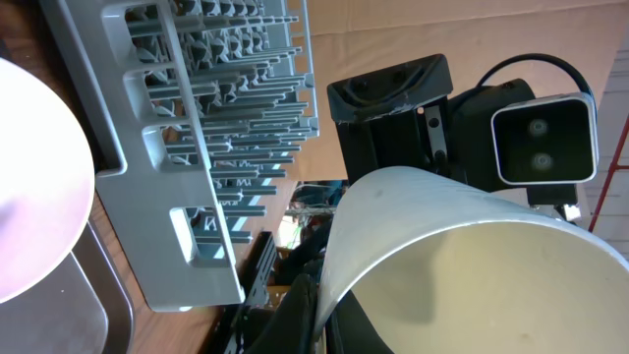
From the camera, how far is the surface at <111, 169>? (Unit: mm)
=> 256 millimeters
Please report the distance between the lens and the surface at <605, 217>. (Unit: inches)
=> 119.2 inches
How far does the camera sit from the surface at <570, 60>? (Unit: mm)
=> 722 millimeters
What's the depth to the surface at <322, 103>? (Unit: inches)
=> 33.2 inches
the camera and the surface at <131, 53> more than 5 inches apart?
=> Yes
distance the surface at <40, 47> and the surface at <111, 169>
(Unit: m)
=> 0.095 meters
